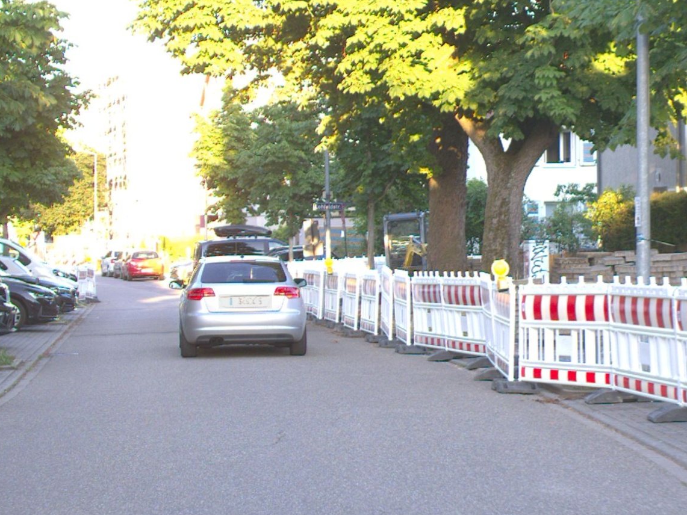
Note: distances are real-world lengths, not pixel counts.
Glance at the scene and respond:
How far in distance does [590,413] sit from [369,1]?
1870cm

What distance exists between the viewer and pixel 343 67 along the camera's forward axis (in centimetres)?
4155

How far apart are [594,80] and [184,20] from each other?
7.63m

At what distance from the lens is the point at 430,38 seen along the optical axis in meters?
34.7

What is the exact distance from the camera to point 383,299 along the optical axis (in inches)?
1405

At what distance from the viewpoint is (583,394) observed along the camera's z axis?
19650mm

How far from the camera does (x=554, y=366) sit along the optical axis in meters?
20.8

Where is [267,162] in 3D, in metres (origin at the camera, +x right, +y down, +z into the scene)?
(-2.74, -3.37, 74.02)

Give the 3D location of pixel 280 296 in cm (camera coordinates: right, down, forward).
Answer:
(-85, 53, 2773)

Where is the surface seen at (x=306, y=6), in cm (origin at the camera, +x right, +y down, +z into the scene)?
(-72, -489, 4054)

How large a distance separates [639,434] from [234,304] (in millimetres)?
12550

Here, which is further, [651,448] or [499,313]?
[499,313]

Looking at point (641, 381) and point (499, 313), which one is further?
point (499, 313)

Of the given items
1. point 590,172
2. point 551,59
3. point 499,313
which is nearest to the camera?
point 499,313

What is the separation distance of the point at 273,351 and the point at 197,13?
10113mm

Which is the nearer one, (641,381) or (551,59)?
(641,381)

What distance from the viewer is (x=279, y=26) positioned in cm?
4140

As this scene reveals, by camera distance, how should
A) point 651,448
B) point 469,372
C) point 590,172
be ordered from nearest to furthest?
1. point 651,448
2. point 469,372
3. point 590,172

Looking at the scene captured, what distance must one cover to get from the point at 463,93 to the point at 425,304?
6264 millimetres

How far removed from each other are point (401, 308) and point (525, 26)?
225 inches

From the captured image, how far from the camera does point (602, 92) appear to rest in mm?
35298

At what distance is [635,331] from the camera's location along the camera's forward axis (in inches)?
738

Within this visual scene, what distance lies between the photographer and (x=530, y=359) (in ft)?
69.4
